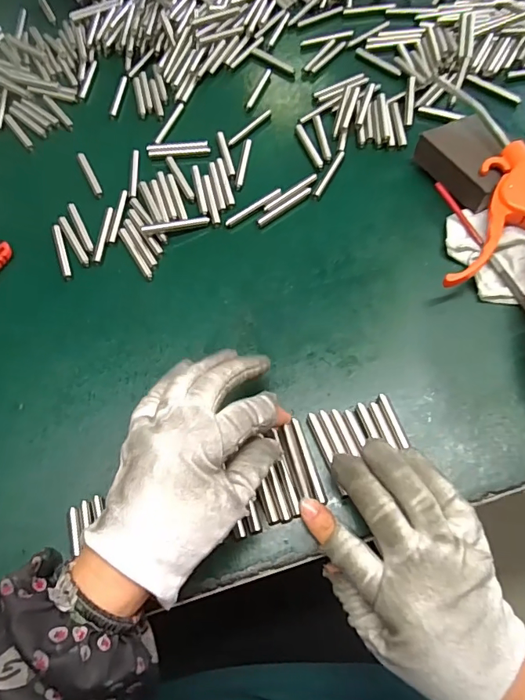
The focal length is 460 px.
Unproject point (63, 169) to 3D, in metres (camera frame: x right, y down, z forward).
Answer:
(-0.192, -0.174, 0.439)

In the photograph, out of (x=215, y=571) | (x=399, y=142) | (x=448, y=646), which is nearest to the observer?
(x=448, y=646)

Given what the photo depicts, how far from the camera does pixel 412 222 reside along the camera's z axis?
1.280 ft

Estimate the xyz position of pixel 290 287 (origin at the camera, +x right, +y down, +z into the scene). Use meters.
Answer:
(0.022, -0.050, 0.365)

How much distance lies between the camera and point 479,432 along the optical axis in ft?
1.009

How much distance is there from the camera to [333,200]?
0.404m

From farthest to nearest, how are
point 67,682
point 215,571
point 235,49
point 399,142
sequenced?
point 235,49 > point 399,142 > point 215,571 > point 67,682

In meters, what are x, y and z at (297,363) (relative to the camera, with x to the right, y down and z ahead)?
(0.026, 0.010, 0.338)

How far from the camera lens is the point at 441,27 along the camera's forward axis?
0.486 m

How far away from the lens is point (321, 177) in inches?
16.24

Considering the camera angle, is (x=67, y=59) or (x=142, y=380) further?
(x=67, y=59)

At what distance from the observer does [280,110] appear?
0.457 m

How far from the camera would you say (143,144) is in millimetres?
447

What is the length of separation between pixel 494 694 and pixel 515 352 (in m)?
0.212

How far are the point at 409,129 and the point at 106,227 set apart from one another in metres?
0.299

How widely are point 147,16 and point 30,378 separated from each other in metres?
0.435

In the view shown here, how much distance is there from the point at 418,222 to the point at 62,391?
31.9 cm

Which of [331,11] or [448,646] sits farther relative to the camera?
[331,11]

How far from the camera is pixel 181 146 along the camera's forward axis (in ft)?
1.445

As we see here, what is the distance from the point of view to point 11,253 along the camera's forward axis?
0.396m

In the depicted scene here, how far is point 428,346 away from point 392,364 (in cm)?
3.1

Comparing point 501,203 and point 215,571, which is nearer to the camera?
point 215,571

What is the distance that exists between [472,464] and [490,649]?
0.102 m
